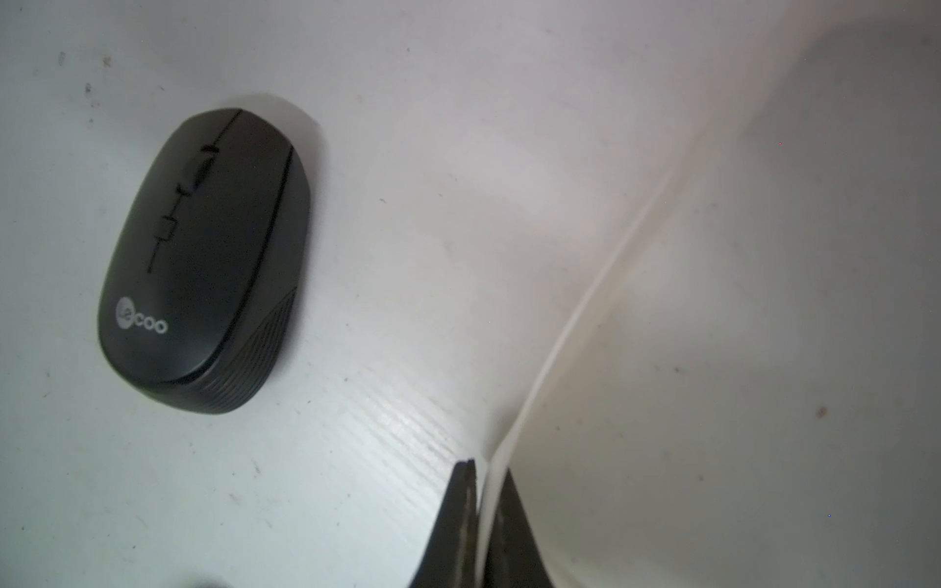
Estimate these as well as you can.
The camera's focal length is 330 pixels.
<question>Tapping the scroll wheel on its left edge sends it which way, toward the centre or away from the centre of the image?
[A] away from the centre [B] toward the centre</question>
<answer>B</answer>
<question>Which way should the camera pan to push the black mouse further from the centre of the view, right or left?
[A] left [B] right</question>
<answer>B</answer>
<question>If a hook dragged the scroll wheel horizontally until it lined up with the picture's centre, would it move left or right?
[A] right [B] left</question>
<answer>A</answer>
